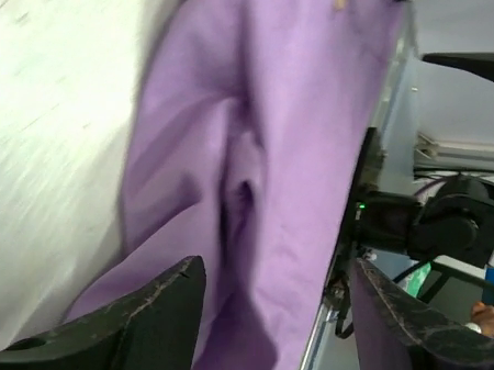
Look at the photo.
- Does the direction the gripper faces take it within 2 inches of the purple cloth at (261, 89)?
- yes
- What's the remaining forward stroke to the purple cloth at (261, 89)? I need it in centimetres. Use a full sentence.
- Ignoring sideways offset, the purple cloth at (261, 89) is ahead of the fingertips along the gripper's axis by 8.2 centimetres.
